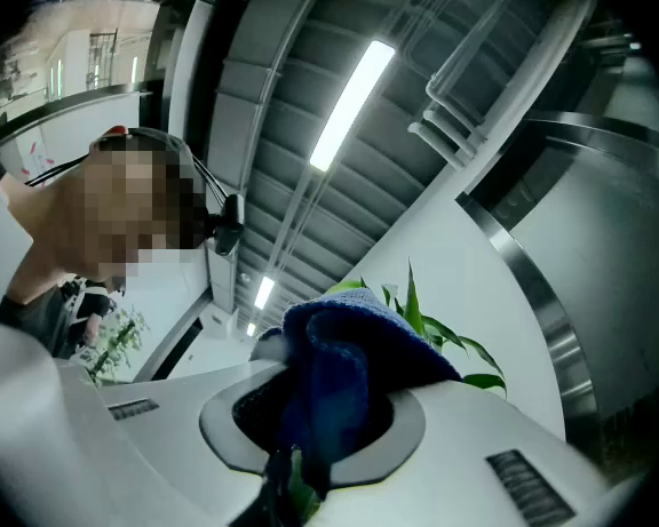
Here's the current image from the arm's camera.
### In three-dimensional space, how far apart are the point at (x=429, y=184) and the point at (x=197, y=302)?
19.4 feet

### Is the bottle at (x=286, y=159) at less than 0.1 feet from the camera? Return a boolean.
I don't see any bottle in this image.

